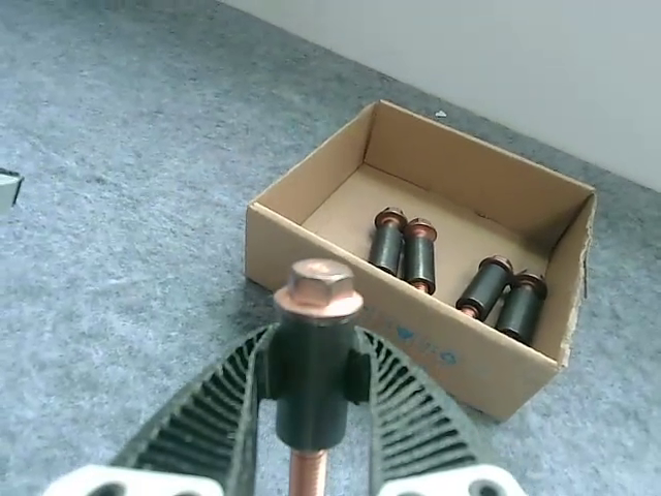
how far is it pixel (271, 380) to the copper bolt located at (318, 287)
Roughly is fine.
3 centimetres
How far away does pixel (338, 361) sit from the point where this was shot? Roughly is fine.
11 centimetres
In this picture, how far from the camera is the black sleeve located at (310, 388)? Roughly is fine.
11 centimetres
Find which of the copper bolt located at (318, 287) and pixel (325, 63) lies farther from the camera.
pixel (325, 63)
